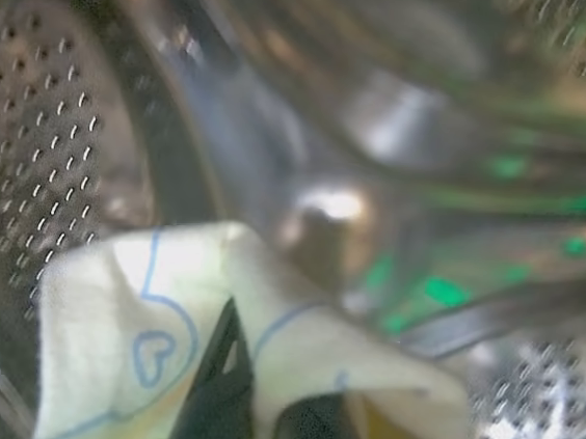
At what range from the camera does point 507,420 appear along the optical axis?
295mm

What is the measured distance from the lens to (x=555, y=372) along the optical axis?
28.9 cm

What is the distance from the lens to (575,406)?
0.958 feet

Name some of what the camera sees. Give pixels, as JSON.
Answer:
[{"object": "shiny perforated steel drum", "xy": [49, 137]}, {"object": "clothes", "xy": [101, 345]}]

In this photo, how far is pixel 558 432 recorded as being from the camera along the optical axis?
0.30 meters
